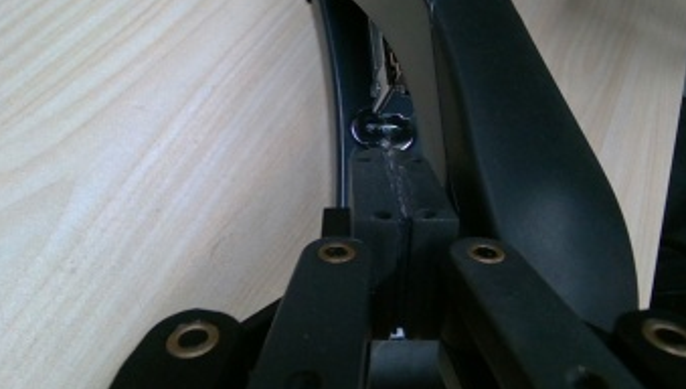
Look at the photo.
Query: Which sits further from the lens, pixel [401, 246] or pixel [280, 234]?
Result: pixel [280, 234]
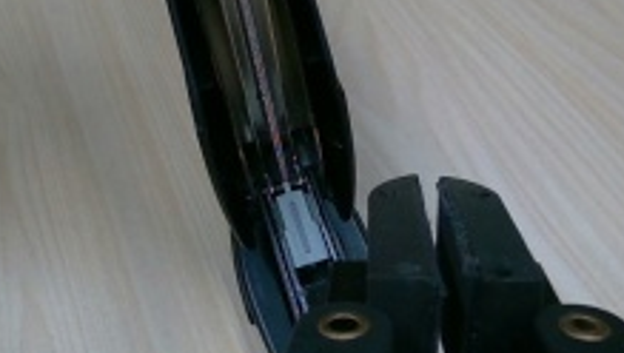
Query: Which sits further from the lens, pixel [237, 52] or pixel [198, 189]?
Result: pixel [198, 189]
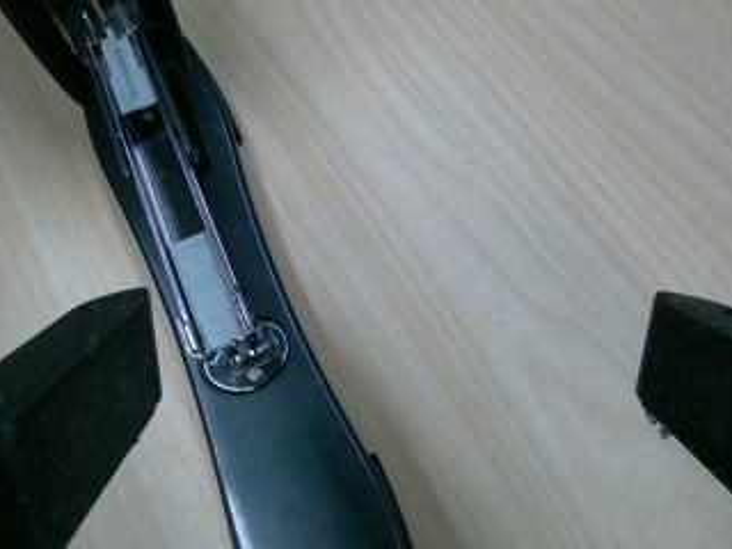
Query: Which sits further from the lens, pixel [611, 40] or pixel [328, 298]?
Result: pixel [611, 40]
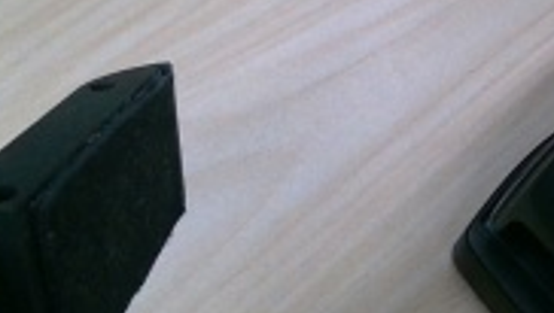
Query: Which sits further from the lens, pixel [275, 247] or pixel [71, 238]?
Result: pixel [275, 247]
